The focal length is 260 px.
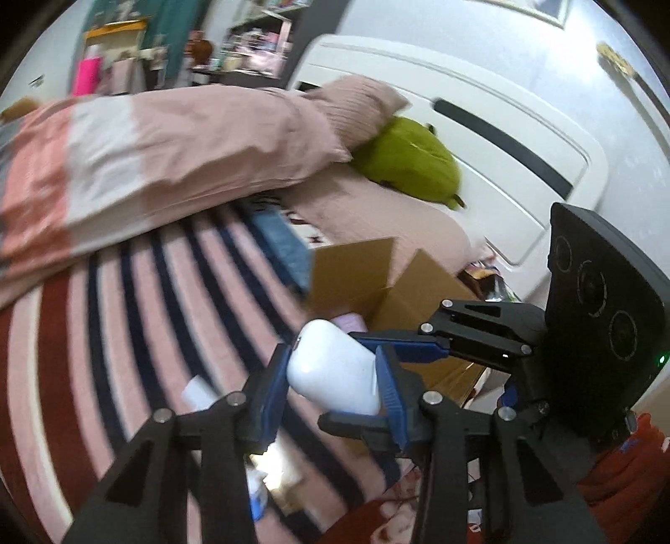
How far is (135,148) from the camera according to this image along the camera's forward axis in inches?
12.04

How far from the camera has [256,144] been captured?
440mm

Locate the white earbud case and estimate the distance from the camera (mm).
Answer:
(333, 373), 109 mm

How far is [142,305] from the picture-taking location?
30.6 centimetres

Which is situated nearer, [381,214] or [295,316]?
[295,316]

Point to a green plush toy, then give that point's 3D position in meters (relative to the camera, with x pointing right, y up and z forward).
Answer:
(408, 161), at (0.201, 0.326, 0.615)

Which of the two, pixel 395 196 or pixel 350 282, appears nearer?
pixel 350 282

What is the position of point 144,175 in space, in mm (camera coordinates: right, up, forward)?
(-326, 184, 324)

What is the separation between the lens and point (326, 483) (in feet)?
0.754

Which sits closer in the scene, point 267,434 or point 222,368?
point 267,434

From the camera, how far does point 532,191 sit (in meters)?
0.540

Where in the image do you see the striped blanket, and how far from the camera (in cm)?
[138, 301], 30.7 cm

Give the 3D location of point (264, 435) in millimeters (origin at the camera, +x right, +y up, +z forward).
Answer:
(-22, -48, 68)

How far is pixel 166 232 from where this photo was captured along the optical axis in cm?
42.8

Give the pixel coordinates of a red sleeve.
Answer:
[620,473]

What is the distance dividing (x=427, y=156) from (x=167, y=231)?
2.170ft

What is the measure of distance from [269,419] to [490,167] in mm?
833

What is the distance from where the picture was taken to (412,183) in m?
0.646

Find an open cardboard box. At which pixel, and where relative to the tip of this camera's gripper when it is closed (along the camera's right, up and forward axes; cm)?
(360, 272), offset (3.1, 4.7, 16.3)

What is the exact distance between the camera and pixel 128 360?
242 mm

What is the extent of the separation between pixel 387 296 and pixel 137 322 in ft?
1.186

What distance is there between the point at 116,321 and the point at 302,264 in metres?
0.347

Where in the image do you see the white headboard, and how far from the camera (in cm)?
(482, 121), 58.6 cm
